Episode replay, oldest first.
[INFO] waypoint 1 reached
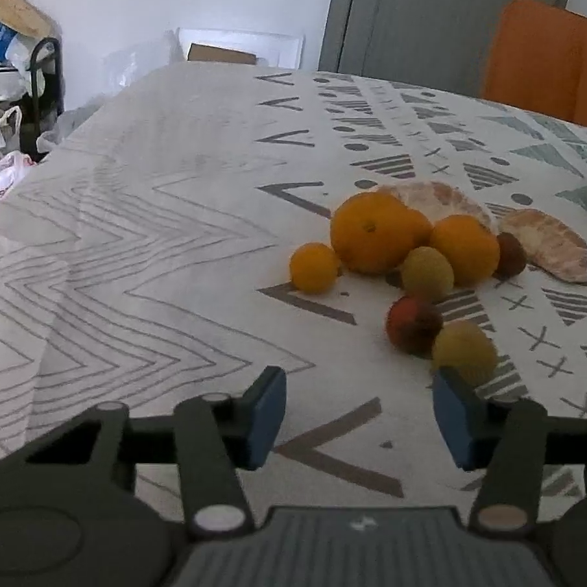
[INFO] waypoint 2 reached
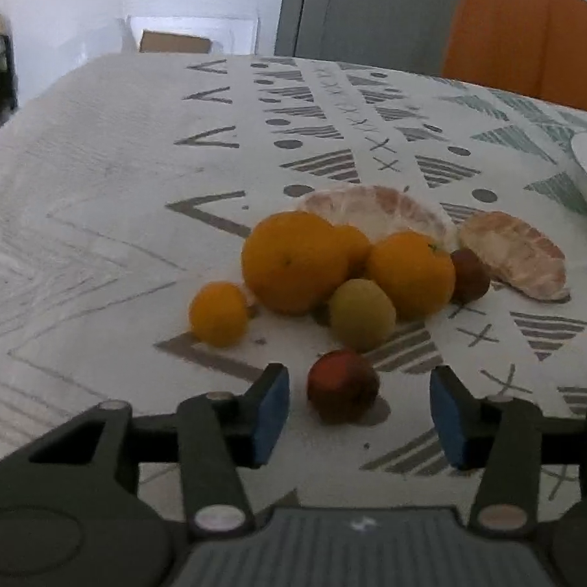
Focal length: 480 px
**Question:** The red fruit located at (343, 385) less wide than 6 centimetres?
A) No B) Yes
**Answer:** B) Yes

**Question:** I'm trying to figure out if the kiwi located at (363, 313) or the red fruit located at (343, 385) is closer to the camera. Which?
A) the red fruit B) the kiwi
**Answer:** A) the red fruit

